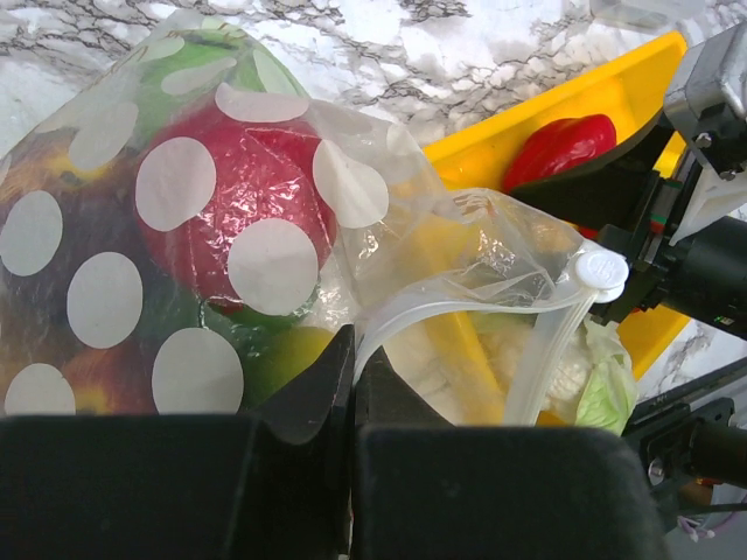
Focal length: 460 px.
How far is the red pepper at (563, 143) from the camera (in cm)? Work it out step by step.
Physical size ≈ 8.3 cm
Endpoints: (510, 165), (613, 124)
Size in the image = √((613 - 510)² + (165 - 124)²) = 111 px
Depth = focal length · physical size / size in the image = 460 · 8.3 / 111 = 34.4 cm
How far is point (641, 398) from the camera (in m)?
0.491
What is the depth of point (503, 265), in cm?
16.2
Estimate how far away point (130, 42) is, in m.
0.249
